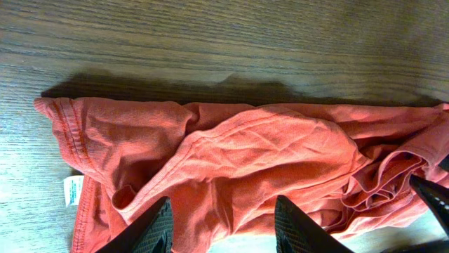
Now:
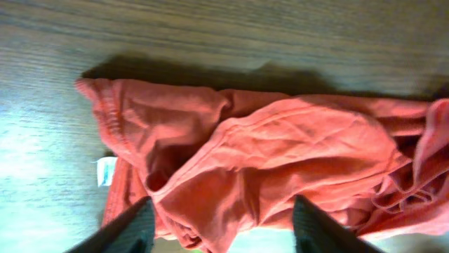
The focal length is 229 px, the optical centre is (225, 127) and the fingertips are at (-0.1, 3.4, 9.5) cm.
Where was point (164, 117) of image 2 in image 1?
[128, 133]
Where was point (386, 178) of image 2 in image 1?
[351, 178]
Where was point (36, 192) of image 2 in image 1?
out of view
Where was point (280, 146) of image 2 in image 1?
[248, 155]
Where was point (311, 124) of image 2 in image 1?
[275, 133]
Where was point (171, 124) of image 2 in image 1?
[136, 140]
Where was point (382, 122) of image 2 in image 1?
[342, 127]
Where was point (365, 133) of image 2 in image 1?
[327, 138]
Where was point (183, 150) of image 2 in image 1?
[150, 165]
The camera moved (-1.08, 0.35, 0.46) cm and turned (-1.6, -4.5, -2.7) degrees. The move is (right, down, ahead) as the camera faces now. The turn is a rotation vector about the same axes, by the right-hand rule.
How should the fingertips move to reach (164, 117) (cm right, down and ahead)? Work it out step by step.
In image 1: (128, 133)
Lens distortion: small
Corrected for the turn = (128, 133) rotated by (1.6, 4.5, 2.7) degrees = (149, 122)
Disparity in x = 149 - 164 = -15 px
Pixels from centre = 149 - 225 = -76 px
Depth = (focal length * move right - pixels from centre * move ahead) / disparity = (229 * (-1.08) - (-76) * 0.46) / (-15) = (-247.32 - (-34.96)) / (-15) = -212.36 / (-15) = 14.2 cm
Right of the camera = (x - centre x) * depth / focal length = (164 - 225) * 14.2 / 229 = -3.8 cm
Down from the camera = (y - centre y) * depth / focal length = (117 - 127) * 14.2 / 229 = -0.6 cm
From the fingertips = (right, down, depth) - fingertips = (-3.8, -0.6, 14.2) - (-0.1, 3.4, 9.5) = (-3.7, -4.0, 4.7) cm
Between the fingers? no
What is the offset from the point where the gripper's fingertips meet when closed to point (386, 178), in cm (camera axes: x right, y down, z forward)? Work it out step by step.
In image 1: (351, 178)
Lens distortion: small
Corrected for the turn = (351, 178) rotated by (1.6, 4.5, 2.7) degrees = (372, 180)
Disparity in x = 372 - 386 = -14 px
Pixels from centre = 372 - 225 = 147 px
Depth = (focal length * move right - pixels from centre * move ahead) / disparity = (229 * (-1.08) - 147 * 0.46) / (-14) = (-247.32 - 67.62) / (-14) = -314.94 / (-14) = 22.5 cm
Right of the camera: about 16.0 cm
Down from the camera: about 5.1 cm
From the fingertips = (right, down, depth) - fingertips = (16.0, 5.1, 22.5) - (-0.1, 3.4, 9.5) = (16.1, 1.7, 13.0) cm
Between the fingers? no
